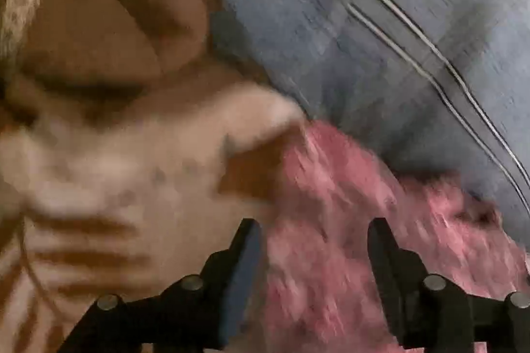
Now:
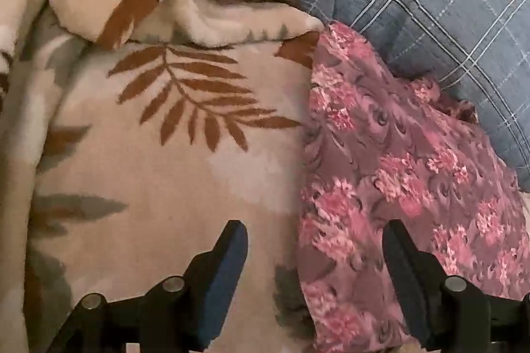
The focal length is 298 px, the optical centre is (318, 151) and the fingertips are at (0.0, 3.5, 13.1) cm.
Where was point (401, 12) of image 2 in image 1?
[434, 102]
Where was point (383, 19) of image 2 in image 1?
[405, 111]
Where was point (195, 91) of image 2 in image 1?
[74, 302]
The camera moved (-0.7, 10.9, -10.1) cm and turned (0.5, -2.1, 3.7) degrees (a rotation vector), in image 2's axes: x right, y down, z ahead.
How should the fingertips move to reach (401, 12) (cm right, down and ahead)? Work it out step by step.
Match in image 1: (434, 102)
Lens distortion: too large to triangulate
Estimated depth ≈ 28.1 cm
Right of the camera ≈ 8.7 cm
Down from the camera ≈ -14.7 cm
Offset = (right, down, depth) - fingertips = (8.7, -14.7, 28.1) - (0.0, 3.5, 13.1) = (8.7, -18.2, 15.0) cm
Is that point where the fingertips would close? no
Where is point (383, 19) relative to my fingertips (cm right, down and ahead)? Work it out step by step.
Match in image 1: (405, 111)
Lens distortion: too large to triangulate
Estimated depth ≈ 28.6 cm
Right of the camera ≈ 6.9 cm
Down from the camera ≈ -13.9 cm
Offset = (right, down, depth) - fingertips = (6.9, -13.9, 28.6) - (0.0, 3.5, 13.1) = (6.9, -17.4, 15.5) cm
Is that point where the fingertips would close? no
